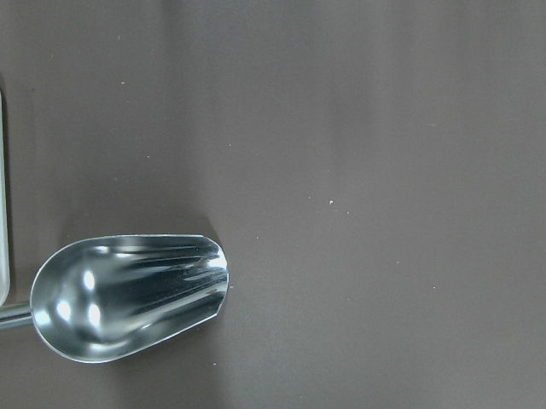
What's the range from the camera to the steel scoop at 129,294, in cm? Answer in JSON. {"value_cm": 31.4}
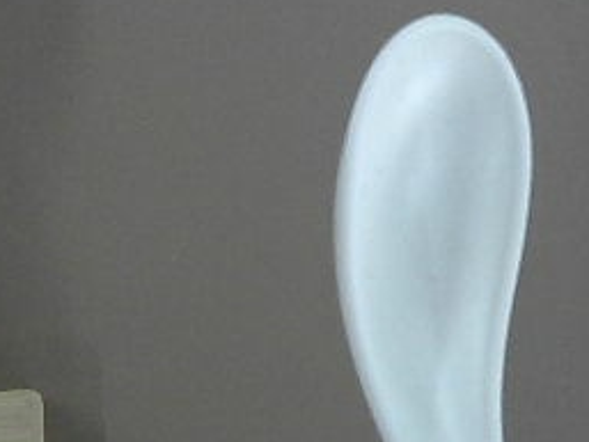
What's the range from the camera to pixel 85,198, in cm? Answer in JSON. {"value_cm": 27.5}
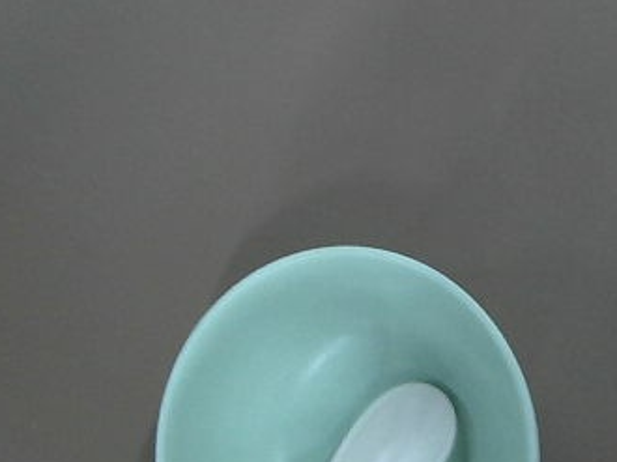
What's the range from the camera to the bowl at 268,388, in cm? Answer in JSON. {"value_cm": 35.6}
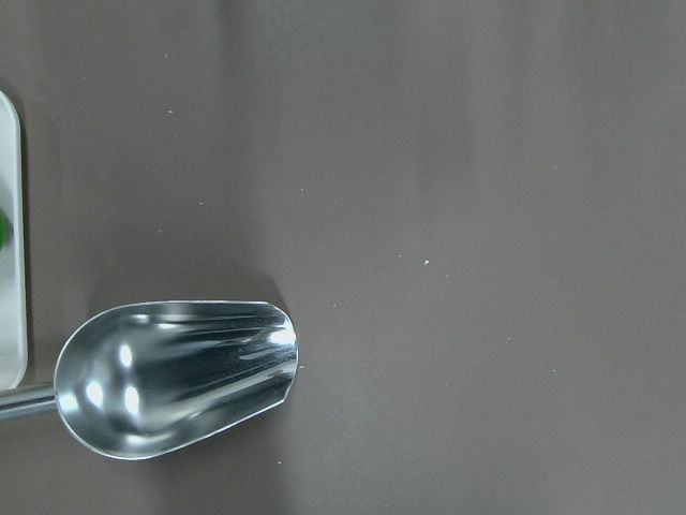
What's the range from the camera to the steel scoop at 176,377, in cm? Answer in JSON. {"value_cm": 31.9}
